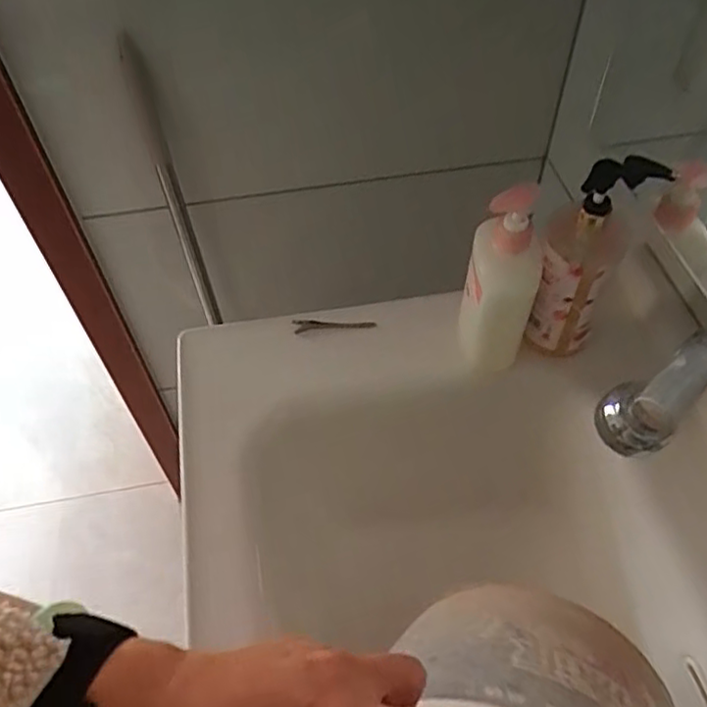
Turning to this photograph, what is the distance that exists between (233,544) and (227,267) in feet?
2.01

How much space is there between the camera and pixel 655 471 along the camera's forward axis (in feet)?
1.87

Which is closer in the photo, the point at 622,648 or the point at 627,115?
the point at 622,648

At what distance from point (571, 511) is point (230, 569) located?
346 mm

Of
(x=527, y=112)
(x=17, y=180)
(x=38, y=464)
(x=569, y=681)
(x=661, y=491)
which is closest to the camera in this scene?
(x=569, y=681)

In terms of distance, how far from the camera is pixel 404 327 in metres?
0.67

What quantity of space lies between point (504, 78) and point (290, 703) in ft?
2.43

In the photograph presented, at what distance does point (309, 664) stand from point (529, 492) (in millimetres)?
408

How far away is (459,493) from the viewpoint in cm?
65.4

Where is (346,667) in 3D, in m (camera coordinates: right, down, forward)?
(-0.003, 0.139, 0.284)

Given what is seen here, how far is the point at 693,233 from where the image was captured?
56.6cm

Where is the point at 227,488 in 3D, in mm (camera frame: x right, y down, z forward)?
(-130, 141, 664)

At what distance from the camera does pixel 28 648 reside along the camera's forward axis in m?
0.26

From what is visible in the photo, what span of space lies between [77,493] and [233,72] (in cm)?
118.9

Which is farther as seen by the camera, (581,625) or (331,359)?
(331,359)

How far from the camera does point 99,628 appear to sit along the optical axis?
0.991 ft

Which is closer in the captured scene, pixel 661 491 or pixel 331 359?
pixel 661 491

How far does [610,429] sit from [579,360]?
0.704ft

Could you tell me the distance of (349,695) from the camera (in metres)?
0.27

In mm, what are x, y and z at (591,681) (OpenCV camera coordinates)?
(139, 191, 376)

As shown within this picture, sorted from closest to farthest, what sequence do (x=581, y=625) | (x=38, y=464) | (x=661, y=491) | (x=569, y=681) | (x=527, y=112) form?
(x=569, y=681), (x=581, y=625), (x=661, y=491), (x=527, y=112), (x=38, y=464)

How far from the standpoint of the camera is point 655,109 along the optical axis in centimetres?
89.6

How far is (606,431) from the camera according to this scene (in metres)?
0.44
